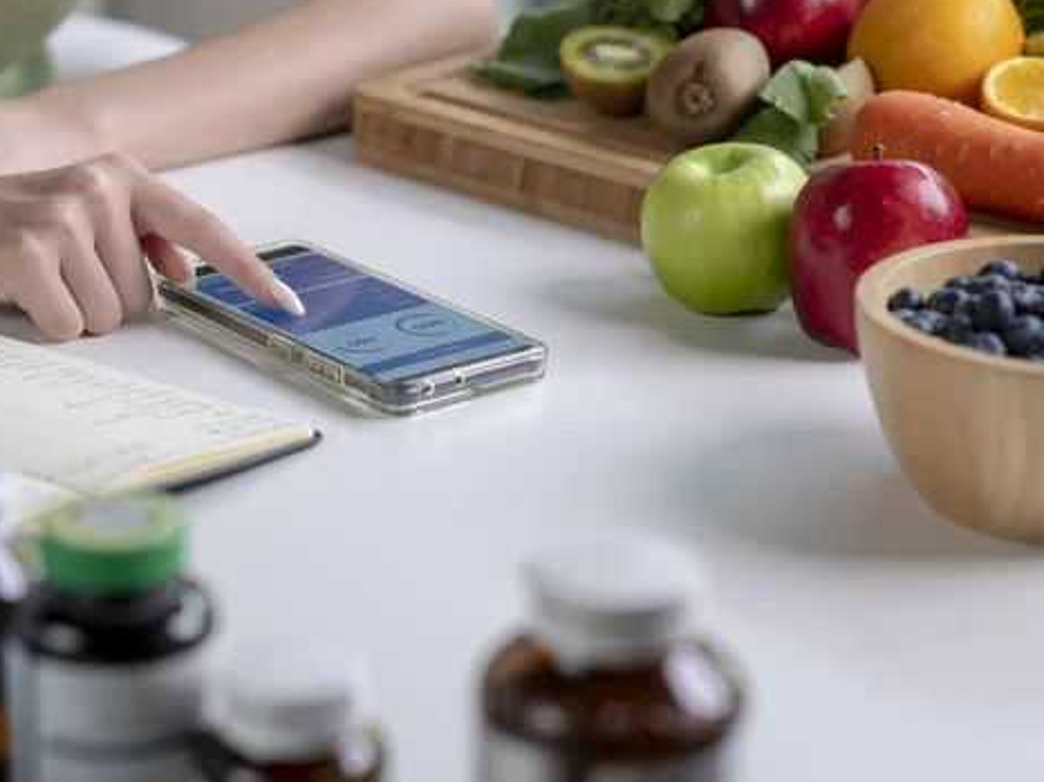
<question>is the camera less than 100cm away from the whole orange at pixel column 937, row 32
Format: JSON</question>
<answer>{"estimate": false}</answer>
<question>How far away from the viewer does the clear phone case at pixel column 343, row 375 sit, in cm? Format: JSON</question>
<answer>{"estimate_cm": 110.2}</answer>
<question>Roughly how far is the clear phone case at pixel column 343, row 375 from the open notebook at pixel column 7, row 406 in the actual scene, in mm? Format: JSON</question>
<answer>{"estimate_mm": 122}</answer>
